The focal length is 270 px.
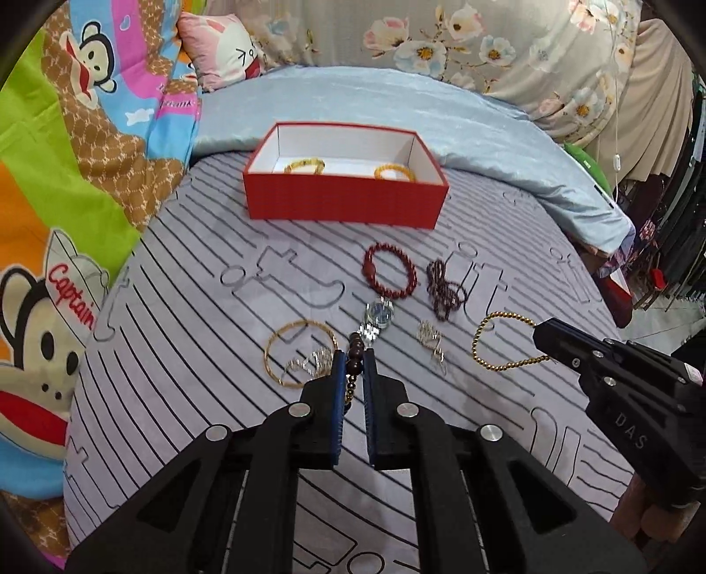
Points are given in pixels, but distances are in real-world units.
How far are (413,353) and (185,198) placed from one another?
1.179 ft

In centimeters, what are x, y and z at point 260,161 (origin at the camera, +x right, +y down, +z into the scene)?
(-12.1, -16.3, 31.4)

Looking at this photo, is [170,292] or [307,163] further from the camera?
[307,163]

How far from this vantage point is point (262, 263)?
26.5 centimetres

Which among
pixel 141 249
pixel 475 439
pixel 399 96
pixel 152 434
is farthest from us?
pixel 399 96

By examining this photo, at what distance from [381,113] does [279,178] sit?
0.409 metres

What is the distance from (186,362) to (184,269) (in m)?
0.107

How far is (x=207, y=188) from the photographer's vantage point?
0.341m

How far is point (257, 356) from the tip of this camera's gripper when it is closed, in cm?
11.0

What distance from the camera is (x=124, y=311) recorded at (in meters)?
0.205

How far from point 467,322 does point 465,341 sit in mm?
23

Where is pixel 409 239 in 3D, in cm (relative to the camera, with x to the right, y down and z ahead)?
(6.5, -5.4, 30.9)

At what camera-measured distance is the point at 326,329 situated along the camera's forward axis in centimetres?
22.9

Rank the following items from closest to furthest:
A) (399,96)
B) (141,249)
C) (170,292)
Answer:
(170,292)
(141,249)
(399,96)

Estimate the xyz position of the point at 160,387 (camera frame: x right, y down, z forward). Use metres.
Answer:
(-0.160, 0.084, 0.173)

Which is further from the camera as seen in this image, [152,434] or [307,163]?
[307,163]

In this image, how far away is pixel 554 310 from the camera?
26.7 centimetres

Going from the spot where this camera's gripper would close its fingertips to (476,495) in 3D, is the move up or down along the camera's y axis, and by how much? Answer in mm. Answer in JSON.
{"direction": "down", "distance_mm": 19}

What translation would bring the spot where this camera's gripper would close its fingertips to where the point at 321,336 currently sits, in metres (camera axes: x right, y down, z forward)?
(-0.027, 0.007, 0.095)

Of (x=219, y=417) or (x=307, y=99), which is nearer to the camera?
(x=219, y=417)

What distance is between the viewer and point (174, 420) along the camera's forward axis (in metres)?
0.161

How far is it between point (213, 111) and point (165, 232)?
1.335 feet

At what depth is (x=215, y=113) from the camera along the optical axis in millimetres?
468

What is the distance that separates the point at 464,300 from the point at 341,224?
163 millimetres

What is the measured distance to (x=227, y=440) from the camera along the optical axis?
58 millimetres

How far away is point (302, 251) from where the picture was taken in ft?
0.921

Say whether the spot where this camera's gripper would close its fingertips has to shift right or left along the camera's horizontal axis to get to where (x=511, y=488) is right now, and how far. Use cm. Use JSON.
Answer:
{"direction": "right", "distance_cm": 3.5}
